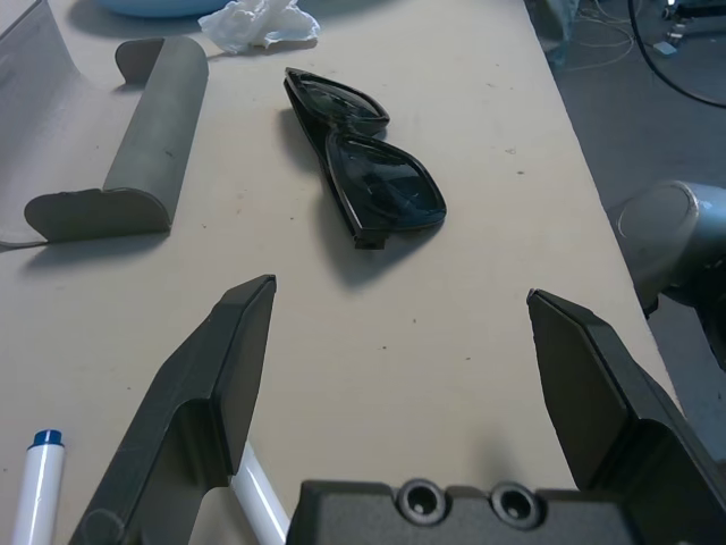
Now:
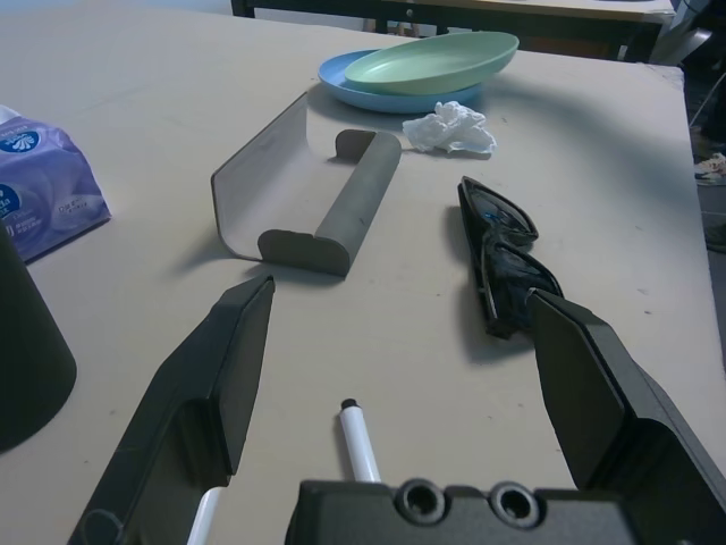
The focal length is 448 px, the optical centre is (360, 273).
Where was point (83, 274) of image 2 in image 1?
out of view
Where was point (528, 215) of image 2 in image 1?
[372, 98]
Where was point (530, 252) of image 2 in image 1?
[385, 139]
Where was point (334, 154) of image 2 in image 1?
[122, 82]
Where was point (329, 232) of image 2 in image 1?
[124, 179]
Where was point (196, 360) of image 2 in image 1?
on the gripper
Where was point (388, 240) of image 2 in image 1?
[214, 169]
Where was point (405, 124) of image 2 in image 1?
[202, 21]
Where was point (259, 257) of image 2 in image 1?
[41, 239]
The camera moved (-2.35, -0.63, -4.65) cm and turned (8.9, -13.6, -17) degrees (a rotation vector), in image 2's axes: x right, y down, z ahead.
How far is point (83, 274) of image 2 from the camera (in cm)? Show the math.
Same point in image 1: out of view, so can't triangulate
Depth: about 26.6 cm
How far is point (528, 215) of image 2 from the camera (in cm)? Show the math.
Same point in image 1: (372, 98)
Lens distortion: small
Corrected for the turn = (372, 98) rotated by (-8.9, 13.6, 17) degrees = (518, 194)
Shift in y = 194 - 215 = -21 px
Pixels from centre = 194 - 273 = -79 px
Depth = (focal length * move down - pixels from centre * move ahead) / shift = (448 * (-0.63) - (-79) * (-4.65)) / (-21) = (-282.24 - 367.35) / (-21) = -649.59 / (-21) = 30.9 cm
